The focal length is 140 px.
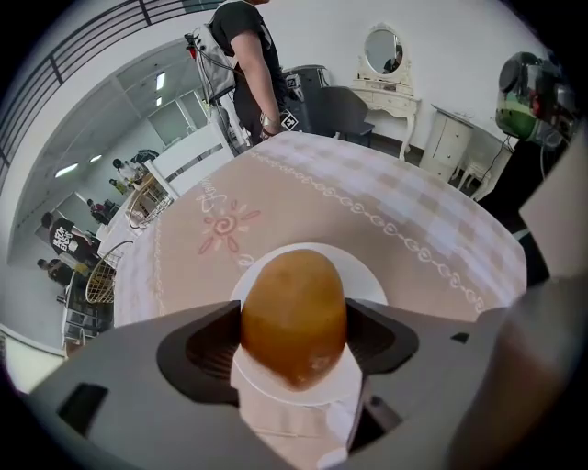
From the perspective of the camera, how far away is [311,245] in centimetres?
14.9

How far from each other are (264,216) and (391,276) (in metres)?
0.179

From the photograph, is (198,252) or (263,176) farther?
(263,176)

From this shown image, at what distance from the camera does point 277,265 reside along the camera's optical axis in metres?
0.084

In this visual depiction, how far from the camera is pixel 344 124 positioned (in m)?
0.969

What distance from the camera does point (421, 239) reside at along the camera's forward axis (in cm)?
13.4

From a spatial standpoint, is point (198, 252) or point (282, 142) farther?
point (282, 142)

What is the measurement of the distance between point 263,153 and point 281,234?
0.271 metres

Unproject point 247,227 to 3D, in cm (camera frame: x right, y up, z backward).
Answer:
(-6.7, 1.0, -19.7)

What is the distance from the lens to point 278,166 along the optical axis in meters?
0.276

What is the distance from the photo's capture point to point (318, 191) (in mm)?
210

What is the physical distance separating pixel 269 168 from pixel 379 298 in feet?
0.962

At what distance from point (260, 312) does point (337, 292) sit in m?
0.043

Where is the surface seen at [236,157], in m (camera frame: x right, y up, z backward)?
(-0.168, 0.227, -0.362)

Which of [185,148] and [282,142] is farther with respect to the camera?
[185,148]

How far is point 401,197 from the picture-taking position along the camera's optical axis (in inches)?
6.79

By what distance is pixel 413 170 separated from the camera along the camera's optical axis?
200mm

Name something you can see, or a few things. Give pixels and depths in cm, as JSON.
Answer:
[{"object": "oval orange-brown food", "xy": [294, 307], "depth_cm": 6.1}, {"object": "white plate", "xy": [372, 287], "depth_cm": 11.2}]
